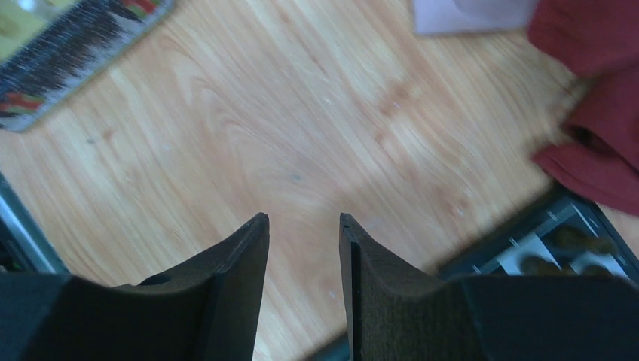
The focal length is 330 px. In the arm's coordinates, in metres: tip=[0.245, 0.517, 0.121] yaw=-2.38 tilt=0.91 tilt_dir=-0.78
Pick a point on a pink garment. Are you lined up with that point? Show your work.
Pink garment: pixel (444, 16)
Where the gripper would land if it went straight down: (313, 209)
Error right in the picture ≈ 0.092 m
Error up in the picture ≈ 0.132 m
Picture right, in the arm's axes = (cos(yaw), sin(yaw)) = (cos(-2.38), sin(-2.38)) = (-0.724, -0.690)
Picture up, in the arm's axes = (-sin(yaw), cos(yaw)) = (0.690, -0.724)
Move = error right × picture right + error up × picture up = 0.092 × (-0.724, -0.690) + 0.132 × (0.690, -0.724) = (0.024, -0.159) m
New position = tip + move = (0.245, 0.517) + (0.024, -0.159) = (0.269, 0.358) m
Length of the move = √(0.024² + (-0.159)²) = 0.161 m
Lined up (within 0.02 m)? 0.161 ≥ 0.02, so no
